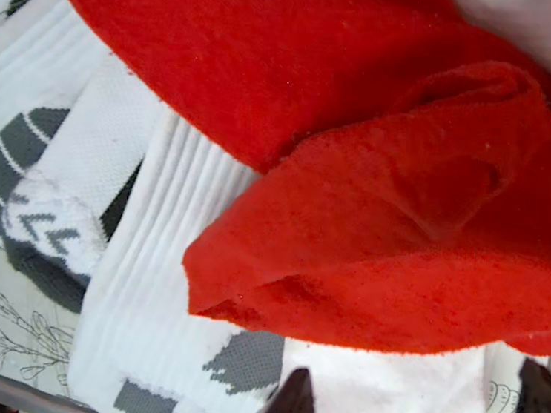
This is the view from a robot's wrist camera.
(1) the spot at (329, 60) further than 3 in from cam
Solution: Yes
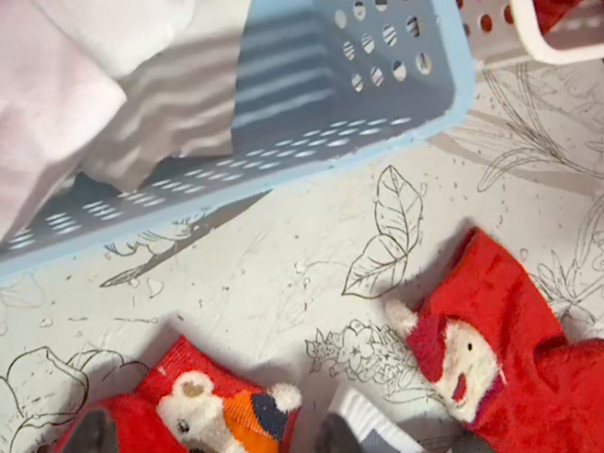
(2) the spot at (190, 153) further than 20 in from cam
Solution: No
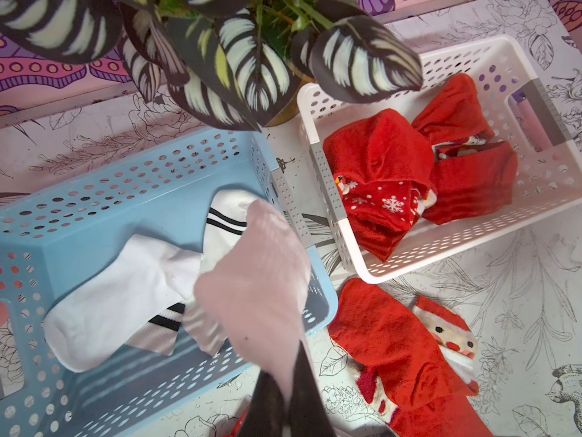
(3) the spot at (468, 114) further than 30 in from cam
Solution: No
